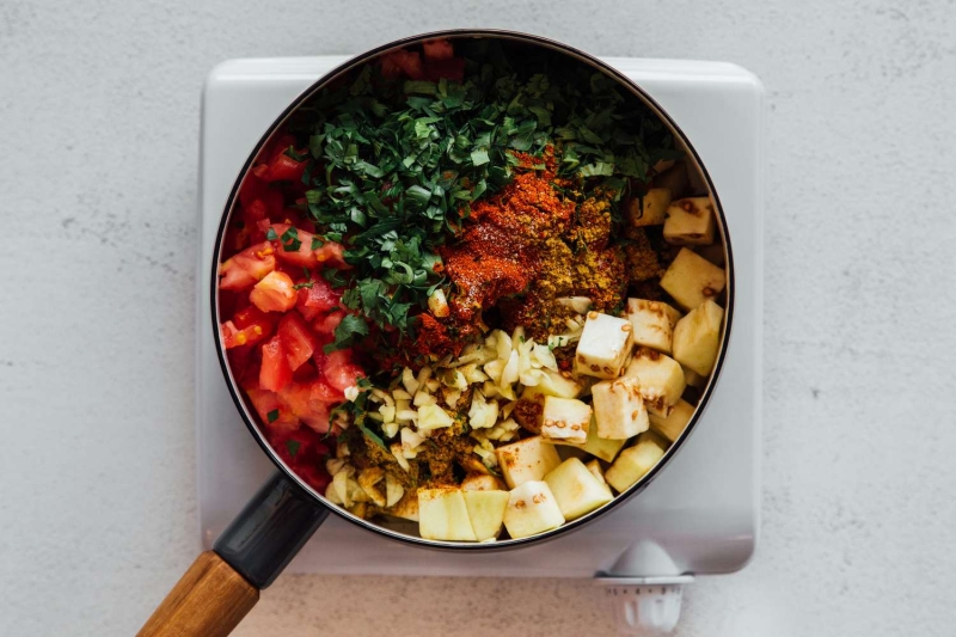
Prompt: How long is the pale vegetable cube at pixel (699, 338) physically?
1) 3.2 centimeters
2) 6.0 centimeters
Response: 1)

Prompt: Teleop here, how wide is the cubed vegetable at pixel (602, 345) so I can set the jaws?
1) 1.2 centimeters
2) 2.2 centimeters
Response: 2)

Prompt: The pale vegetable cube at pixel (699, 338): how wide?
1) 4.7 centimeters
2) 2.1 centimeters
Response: 2)

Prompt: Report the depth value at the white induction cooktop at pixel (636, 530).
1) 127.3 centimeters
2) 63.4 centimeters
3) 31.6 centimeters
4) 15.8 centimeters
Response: 2)

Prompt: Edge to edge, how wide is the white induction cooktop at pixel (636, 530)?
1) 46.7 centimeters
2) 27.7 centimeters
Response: 2)

